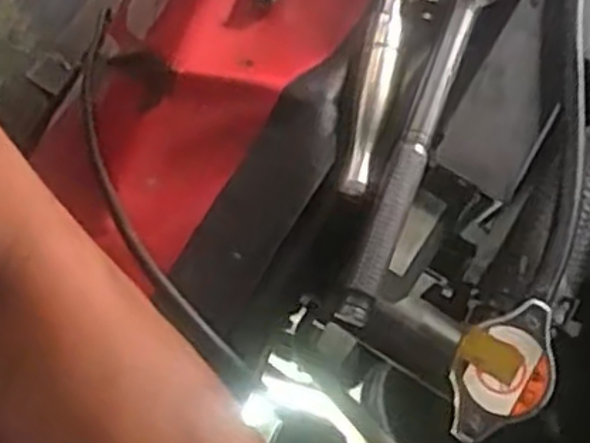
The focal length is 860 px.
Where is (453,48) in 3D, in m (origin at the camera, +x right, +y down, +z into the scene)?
(0.080, -0.087, 0.433)

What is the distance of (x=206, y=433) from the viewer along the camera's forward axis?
0.37 metres

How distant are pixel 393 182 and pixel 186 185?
0.381 feet

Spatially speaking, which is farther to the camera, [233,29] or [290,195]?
[233,29]

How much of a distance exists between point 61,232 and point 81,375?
6.0 cm

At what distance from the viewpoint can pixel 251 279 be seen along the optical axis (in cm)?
43.7

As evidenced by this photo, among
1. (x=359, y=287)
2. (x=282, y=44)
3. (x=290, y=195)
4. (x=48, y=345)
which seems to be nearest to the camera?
(x=48, y=345)

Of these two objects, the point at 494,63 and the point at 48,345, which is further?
the point at 494,63

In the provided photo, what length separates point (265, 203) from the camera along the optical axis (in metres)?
0.44

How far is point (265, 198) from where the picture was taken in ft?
1.46

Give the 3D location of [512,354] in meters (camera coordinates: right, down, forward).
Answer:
(0.093, 0.056, 0.372)

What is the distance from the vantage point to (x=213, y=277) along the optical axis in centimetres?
43.7

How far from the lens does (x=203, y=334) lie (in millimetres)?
430

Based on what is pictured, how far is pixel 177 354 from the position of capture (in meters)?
0.38

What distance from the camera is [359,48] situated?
45.7 centimetres

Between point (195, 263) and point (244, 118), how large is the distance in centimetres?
8.2

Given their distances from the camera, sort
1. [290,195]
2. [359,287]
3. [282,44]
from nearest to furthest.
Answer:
[359,287]
[290,195]
[282,44]

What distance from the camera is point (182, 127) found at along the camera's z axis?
48.2 centimetres

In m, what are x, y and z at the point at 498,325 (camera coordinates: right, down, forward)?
(0.088, 0.045, 0.378)

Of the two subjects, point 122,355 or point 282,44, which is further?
point 282,44

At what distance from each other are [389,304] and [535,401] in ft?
0.27

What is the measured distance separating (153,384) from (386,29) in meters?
0.22

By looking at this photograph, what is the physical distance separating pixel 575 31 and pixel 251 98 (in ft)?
0.57
